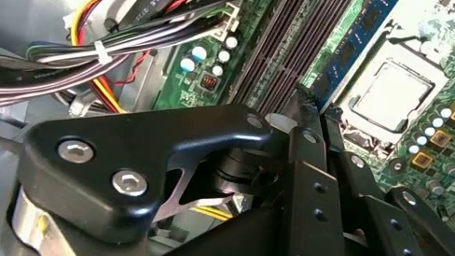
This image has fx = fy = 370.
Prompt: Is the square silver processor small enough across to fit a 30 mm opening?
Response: No

